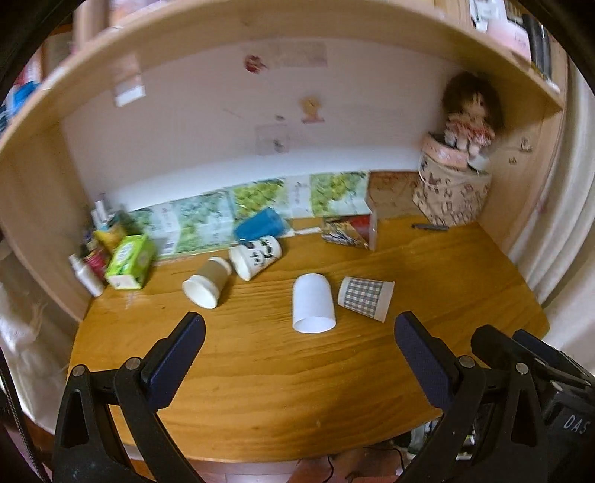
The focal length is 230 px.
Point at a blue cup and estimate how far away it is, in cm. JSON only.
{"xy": [259, 225], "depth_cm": 48.7}
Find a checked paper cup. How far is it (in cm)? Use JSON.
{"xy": [366, 297], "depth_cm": 35.0}
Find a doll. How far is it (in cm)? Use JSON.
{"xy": [469, 115], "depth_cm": 37.8}
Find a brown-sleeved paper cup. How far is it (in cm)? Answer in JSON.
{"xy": [206, 284], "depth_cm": 37.7}
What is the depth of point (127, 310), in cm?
40.1
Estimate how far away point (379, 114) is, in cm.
45.2
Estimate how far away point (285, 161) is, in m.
0.512
